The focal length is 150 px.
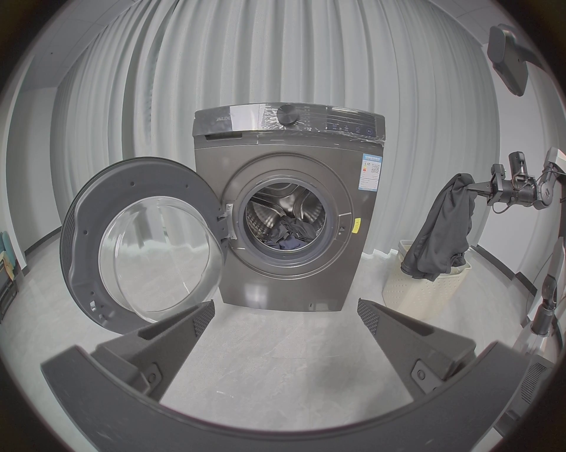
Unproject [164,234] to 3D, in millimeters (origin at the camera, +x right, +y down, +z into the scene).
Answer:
(-277, 23, 302)

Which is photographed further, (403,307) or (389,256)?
(389,256)

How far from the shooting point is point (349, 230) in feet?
1.636

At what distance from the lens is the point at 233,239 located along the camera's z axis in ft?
1.792

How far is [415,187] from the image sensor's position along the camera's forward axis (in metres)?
0.954

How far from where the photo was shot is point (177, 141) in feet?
2.766

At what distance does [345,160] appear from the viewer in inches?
15.95

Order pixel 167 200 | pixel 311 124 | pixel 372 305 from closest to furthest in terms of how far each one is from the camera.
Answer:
pixel 372 305 < pixel 167 200 < pixel 311 124

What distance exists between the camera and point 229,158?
42.4 centimetres

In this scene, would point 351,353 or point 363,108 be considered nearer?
point 351,353

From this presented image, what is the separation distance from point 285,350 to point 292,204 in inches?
26.13

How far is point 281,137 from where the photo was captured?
0.389 meters

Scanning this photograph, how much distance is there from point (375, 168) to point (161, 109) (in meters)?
1.319

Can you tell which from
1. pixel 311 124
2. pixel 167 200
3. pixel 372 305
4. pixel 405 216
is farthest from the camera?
pixel 405 216

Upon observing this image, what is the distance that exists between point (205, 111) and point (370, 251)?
1.358 meters

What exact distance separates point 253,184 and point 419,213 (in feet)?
4.537

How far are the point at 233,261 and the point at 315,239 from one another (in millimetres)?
336

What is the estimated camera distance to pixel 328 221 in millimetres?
490

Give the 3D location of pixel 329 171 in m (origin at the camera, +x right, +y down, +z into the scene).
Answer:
(0.138, -0.159, 0.427)

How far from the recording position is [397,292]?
602 mm

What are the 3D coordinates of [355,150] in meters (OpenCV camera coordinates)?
(0.208, -0.216, 0.390)

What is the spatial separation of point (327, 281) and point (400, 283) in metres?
0.387

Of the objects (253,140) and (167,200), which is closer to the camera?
(167,200)
